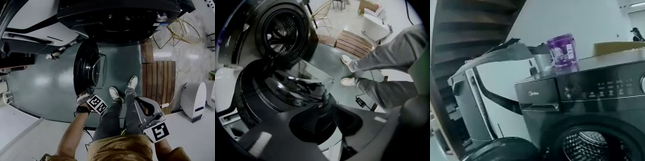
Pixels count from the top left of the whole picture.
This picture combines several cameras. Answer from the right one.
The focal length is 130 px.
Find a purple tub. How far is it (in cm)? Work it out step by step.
Location: (560, 50)
Endpoints: (550, 54), (575, 48)
Size in the image = √((575 - 550)² + (54 - 48)²) = 26 px
Actual size ≈ 14.7 cm
Distance = focal length × actual size / size in the image = 130 × 14.7 / 26 = 73.5 cm
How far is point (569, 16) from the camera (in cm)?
144.4
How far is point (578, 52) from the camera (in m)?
1.578
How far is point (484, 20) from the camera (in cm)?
147.6
